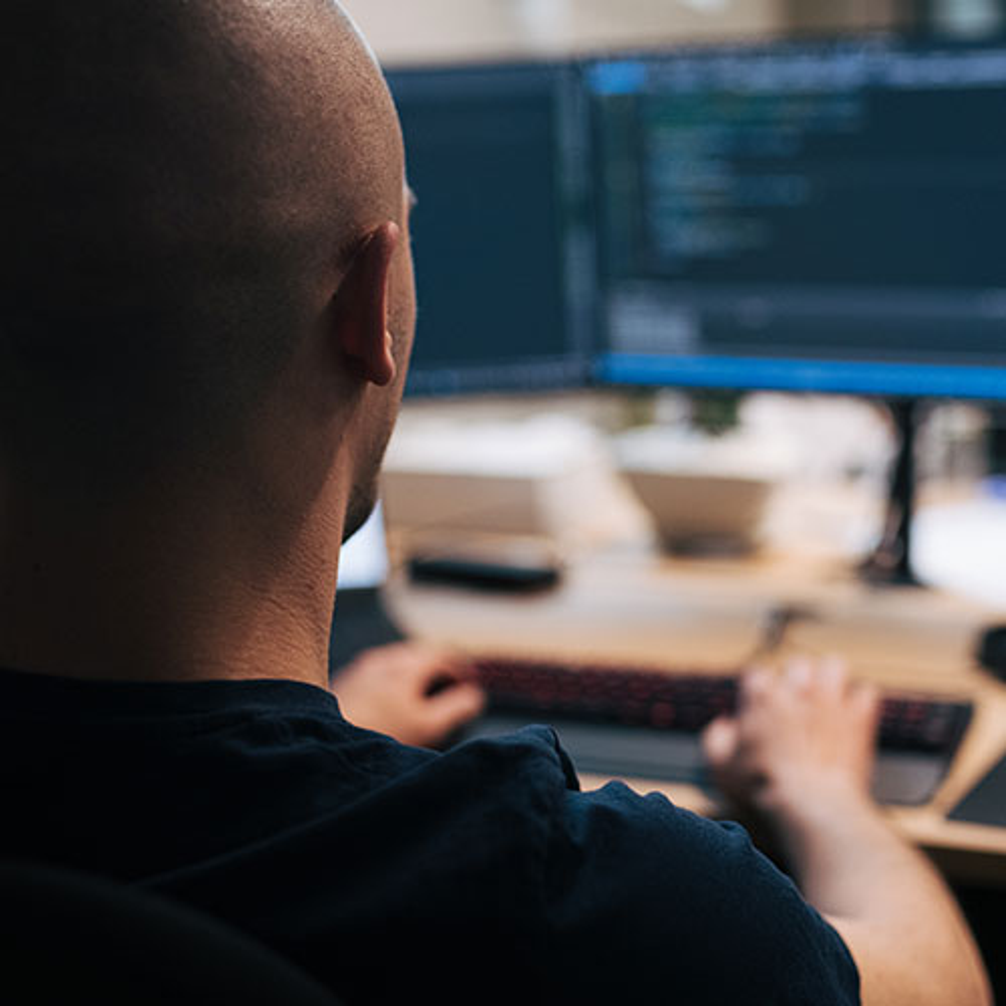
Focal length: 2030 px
1. Checking: how far is the keyboard from my camera right now in feet? Digits only.
5.2
2. Distance between the computer monitor at column 497, row 226 and the monitor stand at column 898, row 506 please
Use feet. Digits only.
1.5
3. How far off is the monitor stand from whoever took this picture in feet? Digits only.
6.3
4. Say the depth of the computer monitor at column 497, row 226. Use feet. Digits only.
6.2
